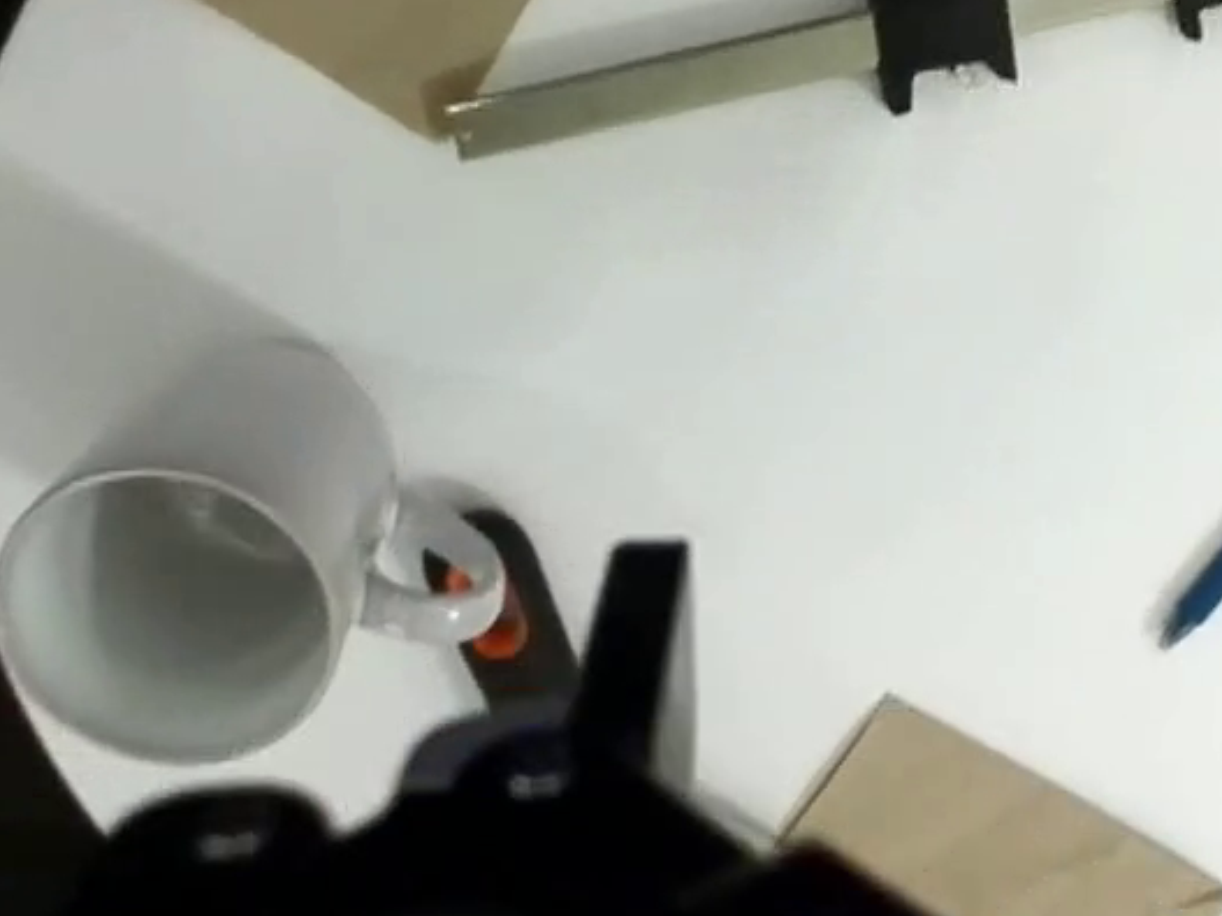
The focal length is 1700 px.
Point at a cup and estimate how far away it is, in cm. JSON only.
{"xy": [239, 608], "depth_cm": 54.4}
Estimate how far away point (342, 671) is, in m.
0.60
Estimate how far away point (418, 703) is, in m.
0.61
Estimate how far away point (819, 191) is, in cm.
55.1
